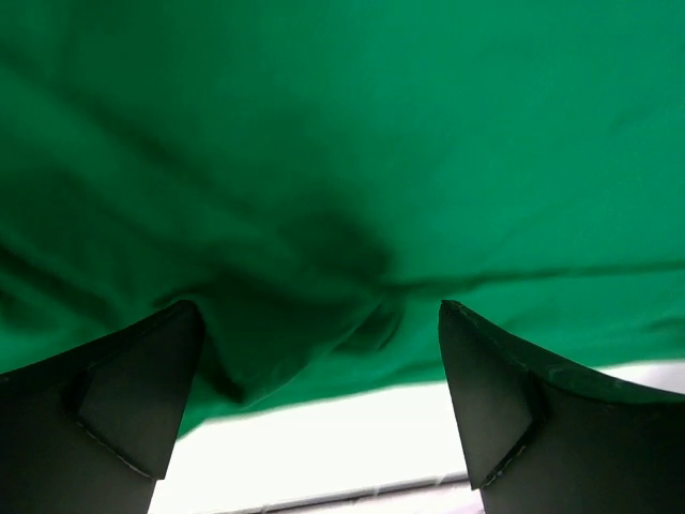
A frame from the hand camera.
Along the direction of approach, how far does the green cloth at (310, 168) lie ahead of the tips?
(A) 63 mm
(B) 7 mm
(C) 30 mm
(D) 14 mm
C
